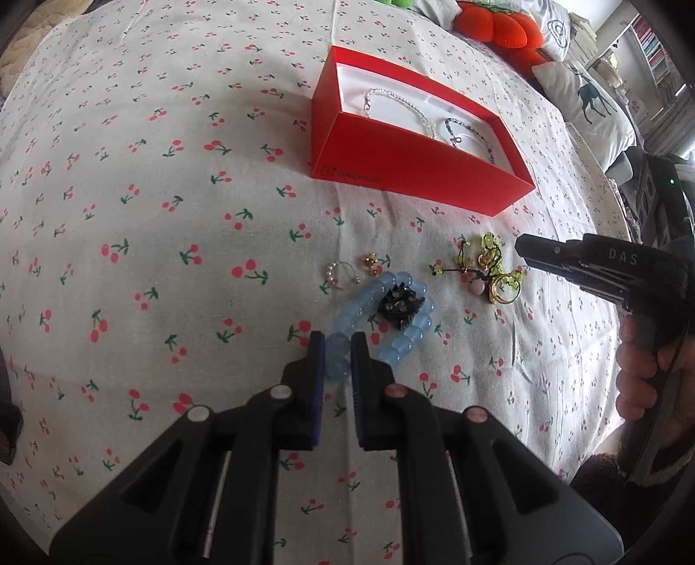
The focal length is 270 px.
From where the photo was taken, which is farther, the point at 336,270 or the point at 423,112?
the point at 423,112

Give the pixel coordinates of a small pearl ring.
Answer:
(341, 276)

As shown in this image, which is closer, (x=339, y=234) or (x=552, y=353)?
(x=339, y=234)

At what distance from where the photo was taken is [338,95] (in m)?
0.121

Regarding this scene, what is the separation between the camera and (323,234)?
0.150 m

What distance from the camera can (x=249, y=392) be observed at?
0.366 feet

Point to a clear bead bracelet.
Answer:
(403, 106)

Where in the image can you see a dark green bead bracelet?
(477, 135)

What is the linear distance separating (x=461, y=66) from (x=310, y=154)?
1.207ft

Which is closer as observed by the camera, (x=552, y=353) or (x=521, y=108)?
(x=552, y=353)

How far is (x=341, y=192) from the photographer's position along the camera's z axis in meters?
0.165

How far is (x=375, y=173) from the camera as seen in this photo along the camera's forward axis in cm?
16.1

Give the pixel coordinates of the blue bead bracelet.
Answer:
[382, 317]

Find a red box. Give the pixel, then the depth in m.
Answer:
[403,173], 0.162 m

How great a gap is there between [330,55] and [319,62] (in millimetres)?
83

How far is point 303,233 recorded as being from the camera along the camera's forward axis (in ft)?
0.478

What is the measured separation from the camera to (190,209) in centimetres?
12.6

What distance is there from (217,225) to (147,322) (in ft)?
0.205

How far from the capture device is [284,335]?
127mm

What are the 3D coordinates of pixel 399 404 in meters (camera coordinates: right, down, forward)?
(0.019, 0.038, 0.069)

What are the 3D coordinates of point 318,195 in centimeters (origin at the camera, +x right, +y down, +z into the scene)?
(-1.0, -4.7, 15.7)

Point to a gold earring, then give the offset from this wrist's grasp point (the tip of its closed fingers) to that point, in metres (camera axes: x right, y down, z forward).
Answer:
[372,263], offset (0.021, -0.041, 0.026)

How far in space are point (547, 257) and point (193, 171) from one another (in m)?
0.237
